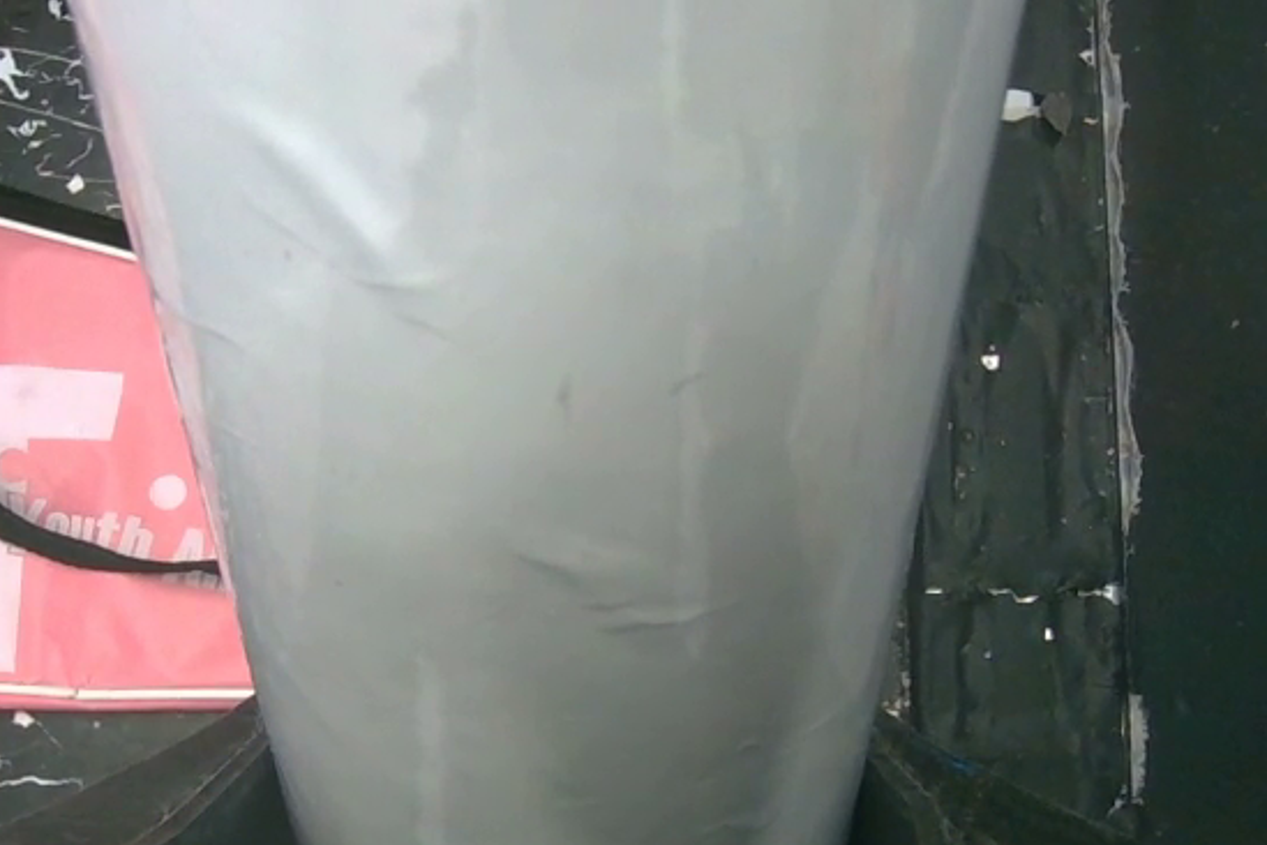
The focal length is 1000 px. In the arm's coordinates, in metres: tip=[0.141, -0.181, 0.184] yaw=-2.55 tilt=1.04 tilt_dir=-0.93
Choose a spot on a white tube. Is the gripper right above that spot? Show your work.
White tube: at (571, 509)
Where the gripper would land: (569, 680)
Offset right in the picture ≈ 0.007 m
Offset up in the picture ≈ 0.007 m
Picture right, in the arm's axes = (cos(yaw), sin(yaw)) = (cos(-2.55), sin(-2.55)) = (-0.830, -0.558)
Picture up, in the arm's axes = (-sin(yaw), cos(yaw)) = (0.558, -0.830)
Move = offset right × picture right + offset up × picture up = 0.007 × (-0.830, -0.558) + 0.007 × (0.558, -0.830) = (-0.002, -0.010) m
New position = tip + move = (0.141, -0.181) + (-0.002, -0.010) = (0.139, -0.191) m
Length of the move = √((-0.002)² + (-0.010)²) = 0.010 m
Lined up (within 0.02 m)? 0.010 < 0.02, so yes
